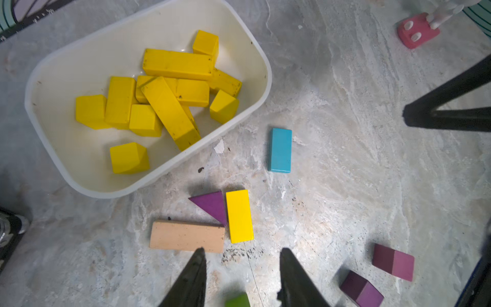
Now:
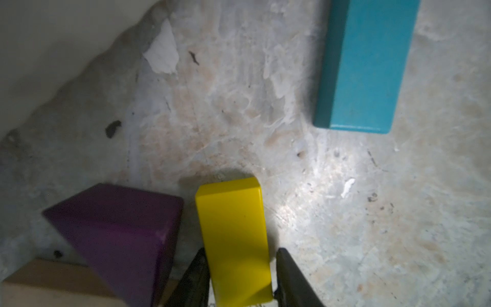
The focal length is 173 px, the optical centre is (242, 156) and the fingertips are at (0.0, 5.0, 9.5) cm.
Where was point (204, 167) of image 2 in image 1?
[229, 184]
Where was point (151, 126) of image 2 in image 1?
[213, 169]
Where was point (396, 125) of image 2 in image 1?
[296, 171]
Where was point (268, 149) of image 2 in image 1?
[252, 178]
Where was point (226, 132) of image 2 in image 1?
[238, 172]
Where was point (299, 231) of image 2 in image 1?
[266, 213]
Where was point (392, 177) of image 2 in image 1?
[300, 191]
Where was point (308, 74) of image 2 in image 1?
[265, 154]
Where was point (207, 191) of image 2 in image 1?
[230, 193]
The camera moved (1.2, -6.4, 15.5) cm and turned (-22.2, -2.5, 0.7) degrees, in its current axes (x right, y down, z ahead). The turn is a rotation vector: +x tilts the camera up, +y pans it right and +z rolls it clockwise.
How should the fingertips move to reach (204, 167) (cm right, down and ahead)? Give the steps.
Same point in image 1: (229, 184)
Lens distortion: small, but non-square pixels can throw off triangulation
Depth ≈ 8.9 cm
Right of the camera = (x − centre x) × depth ÷ focal length = (204 − 242) × 8.9 ÷ 173 = -2.0 cm
Down from the camera = (y − centre y) × depth ÷ focal length = (167 − 156) × 8.9 ÷ 173 = 0.6 cm
Offset = (right, down, depth) − fingertips = (-2.0, 0.6, 8.9) − (0.0, 5.0, 9.5) = (-2.0, -4.4, -0.6) cm
Would the fingertips close on that exact spot? no
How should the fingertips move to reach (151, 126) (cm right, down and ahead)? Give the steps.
Same point in image 1: (213, 169)
Lens distortion: small
Corrected for the turn = (213, 169) rotated by (22.2, 2.5, -0.7) degrees = (219, 101)
Parallax in x = 219 − 151 = 68 px
Pixels from centre = 219 − 242 = -23 px
Depth = (focal length × move right − pixels from centre × move ahead) ÷ parallax = (173 × 1.2 − (-23) × 15.5) ÷ 68 = (207.6 − (-356.5)) ÷ 68 = 564.1 ÷ 68 = 8.3 cm
Right of the camera = (x − centre x) × depth ÷ focal length = (151 − 242) × 8.3 ÷ 173 = -4.4 cm
Down from the camera = (y − centre y) × depth ÷ focal length = (126 − 156) × 8.3 ÷ 173 = -1.4 cm
Offset = (right, down, depth) − fingertips = (-4.4, -1.4, 8.3) − (0.0, 5.0, 9.5) = (-4.4, -6.4, -1.2) cm
Would the fingertips close on that exact spot? no
